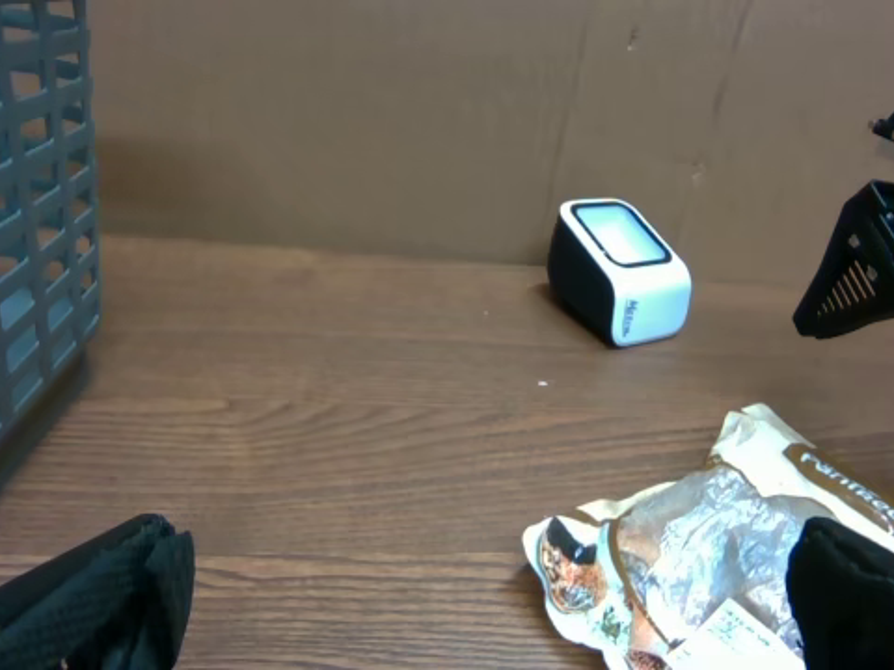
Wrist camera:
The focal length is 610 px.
Report the distance the white barcode scanner seen at (619, 272) lies ahead of the fingertips along the gripper's heading. Roughly is fine. Reply in plain English. 0.40 m more.
So is the white barcode scanner seen at (619, 272) left of the fingers, or right of them? Reply in plain English. Right, no doubt.
